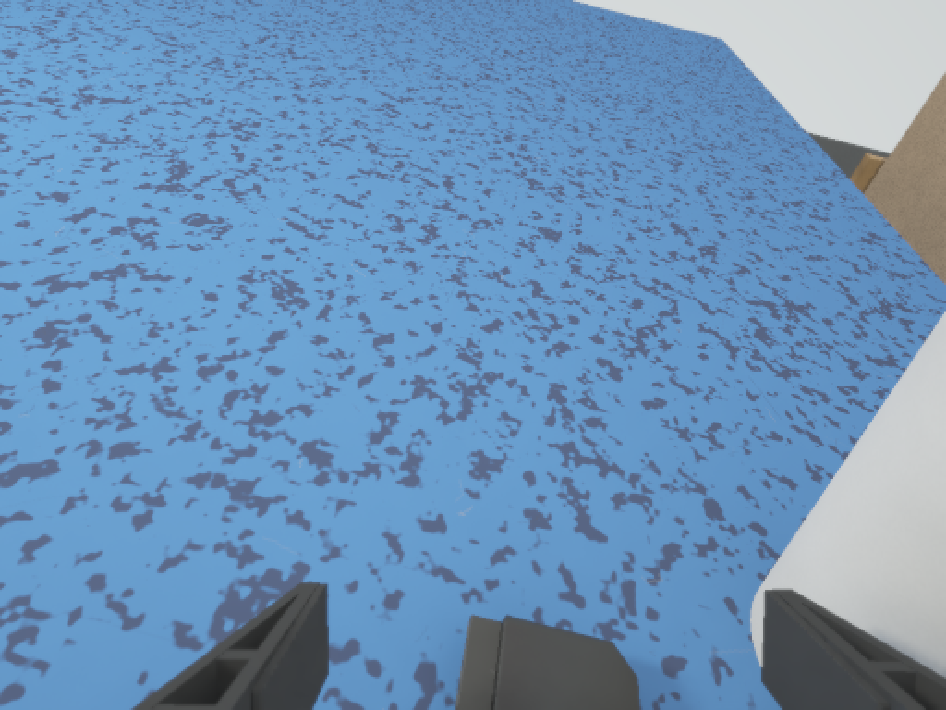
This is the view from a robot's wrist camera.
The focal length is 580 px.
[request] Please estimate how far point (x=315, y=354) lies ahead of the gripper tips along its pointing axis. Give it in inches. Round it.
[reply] 4 inches
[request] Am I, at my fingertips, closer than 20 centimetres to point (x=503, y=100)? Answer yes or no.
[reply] No
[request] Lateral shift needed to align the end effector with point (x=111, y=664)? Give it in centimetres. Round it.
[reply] Left by 9 centimetres
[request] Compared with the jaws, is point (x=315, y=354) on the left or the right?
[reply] Left
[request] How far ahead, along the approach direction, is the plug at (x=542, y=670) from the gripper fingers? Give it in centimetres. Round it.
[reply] 2 centimetres
